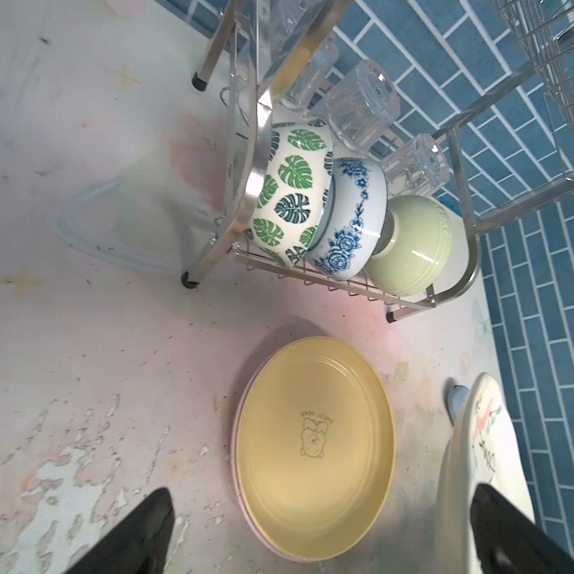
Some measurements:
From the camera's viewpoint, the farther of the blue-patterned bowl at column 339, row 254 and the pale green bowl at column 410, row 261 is the pale green bowl.
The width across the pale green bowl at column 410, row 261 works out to 3 inches.
